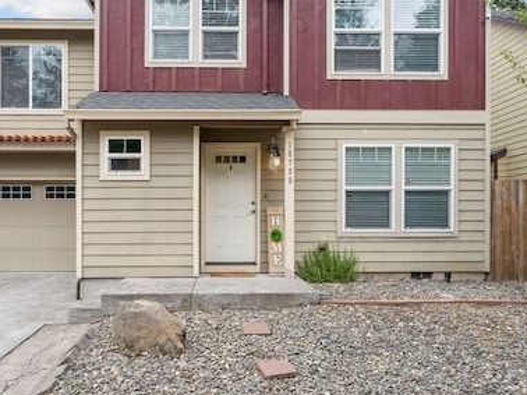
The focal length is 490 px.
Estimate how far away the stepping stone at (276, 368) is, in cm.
370.7
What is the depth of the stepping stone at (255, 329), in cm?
478.5
